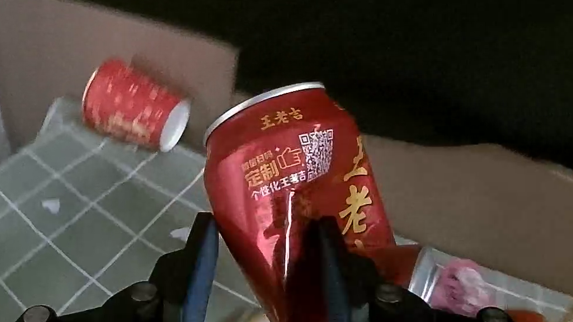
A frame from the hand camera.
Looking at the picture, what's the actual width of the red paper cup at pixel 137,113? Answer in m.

0.065 meters

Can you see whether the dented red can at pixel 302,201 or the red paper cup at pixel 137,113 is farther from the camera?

the red paper cup

